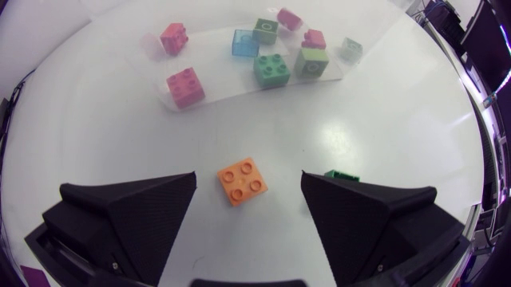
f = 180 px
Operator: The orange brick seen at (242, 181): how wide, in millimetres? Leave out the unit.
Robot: 33
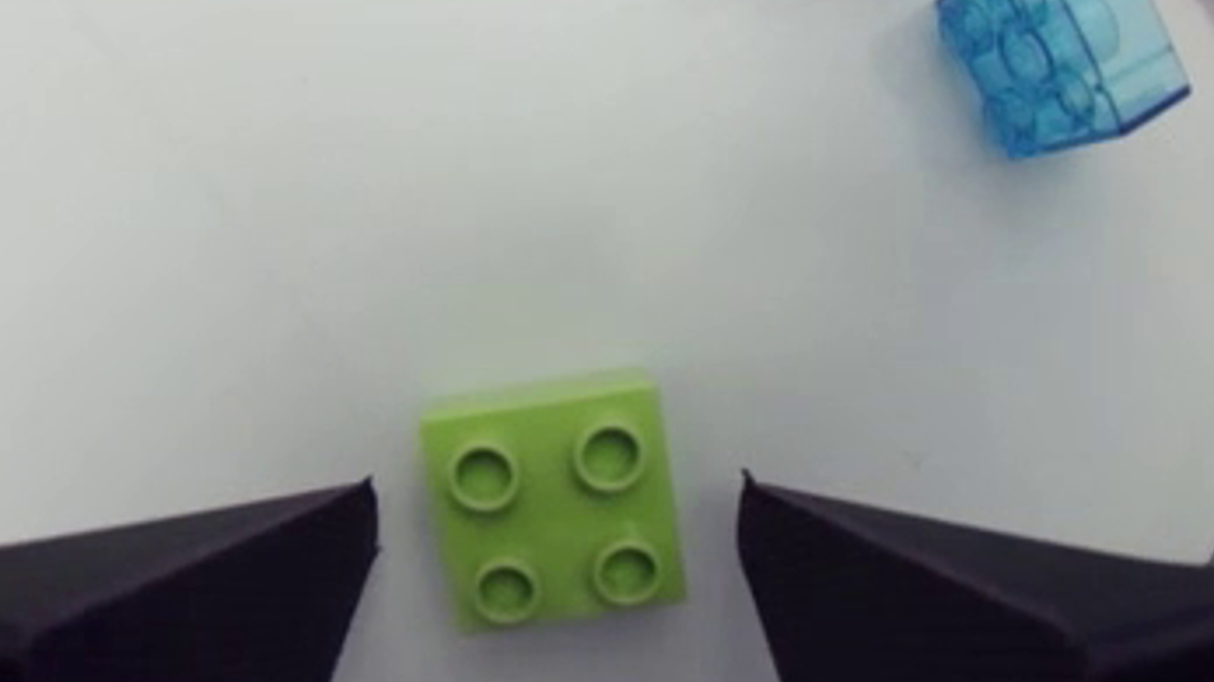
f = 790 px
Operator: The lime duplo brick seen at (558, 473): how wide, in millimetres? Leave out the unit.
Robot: 32
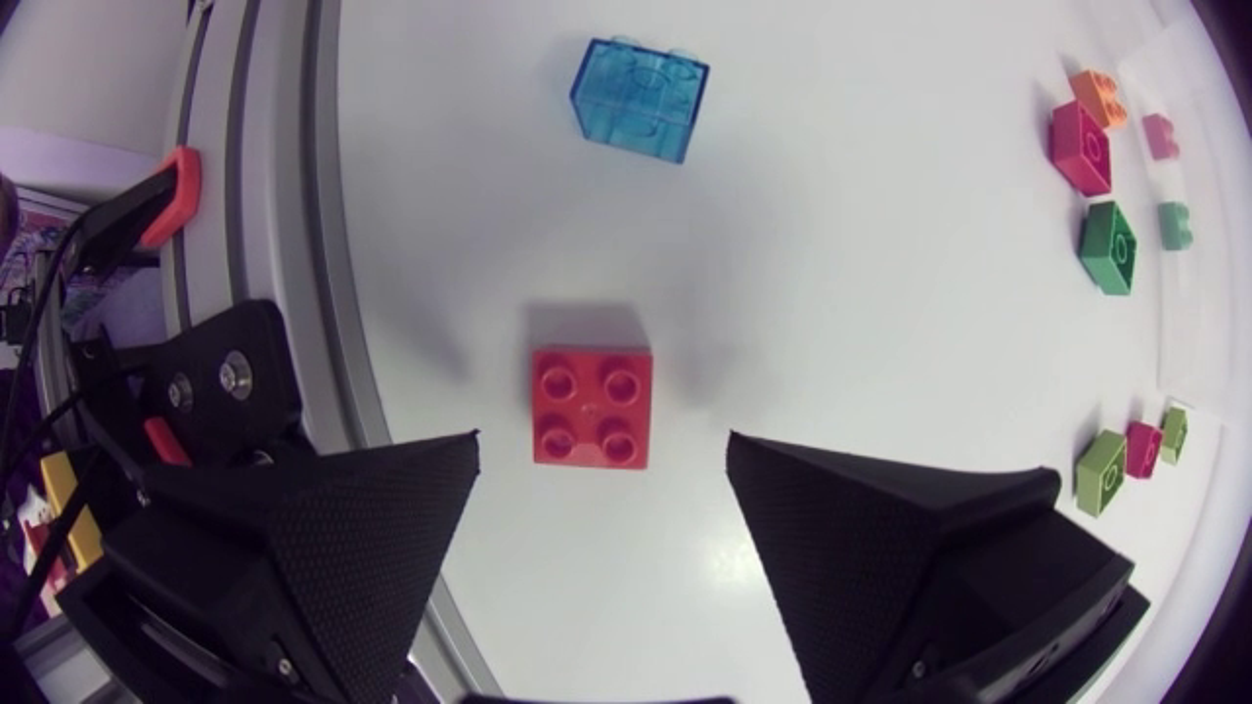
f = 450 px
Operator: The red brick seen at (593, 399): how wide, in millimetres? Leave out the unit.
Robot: 32
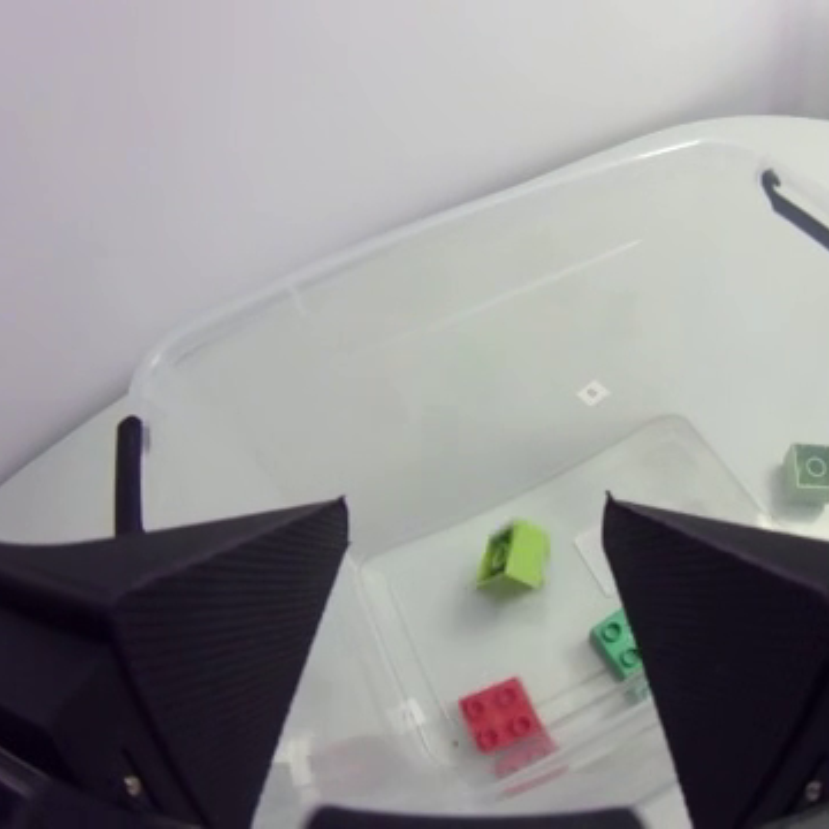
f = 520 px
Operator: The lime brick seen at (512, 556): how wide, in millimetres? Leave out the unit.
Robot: 35
